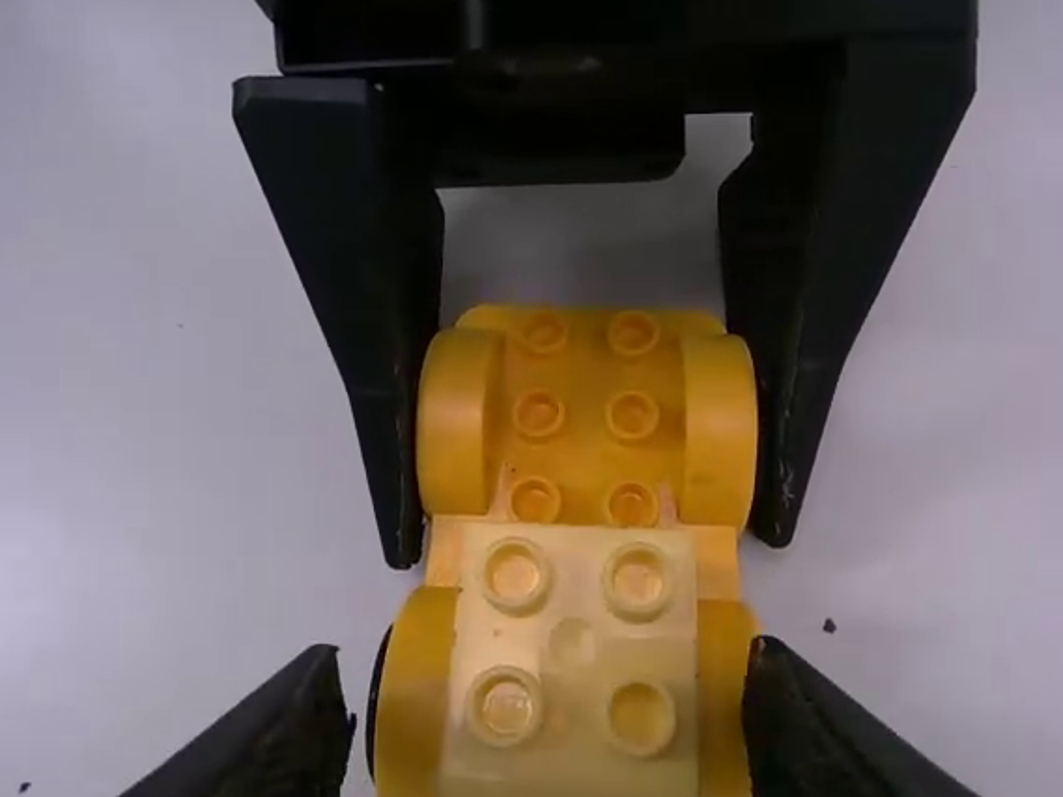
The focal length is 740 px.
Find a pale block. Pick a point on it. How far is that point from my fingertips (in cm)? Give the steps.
Where the fingertips would meet: pixel (545, 683), depth ≈ 9.5 cm
Pale block: pixel (574, 676), depth ≈ 10.2 cm
Ahead = object depth − fingertip depth = 10.2 − 9.5 = 0.7 cm
Right of the fingertips ≈ 0.4 cm
Down from the fingertips ≈ 0.2 cm
Straight-line distance = √(ahead² + right² + down²) = √(0.7² + 0.4² + 0.2²) = 0.8 cm
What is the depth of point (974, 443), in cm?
14.1
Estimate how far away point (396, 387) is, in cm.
11.5
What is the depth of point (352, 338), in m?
0.11
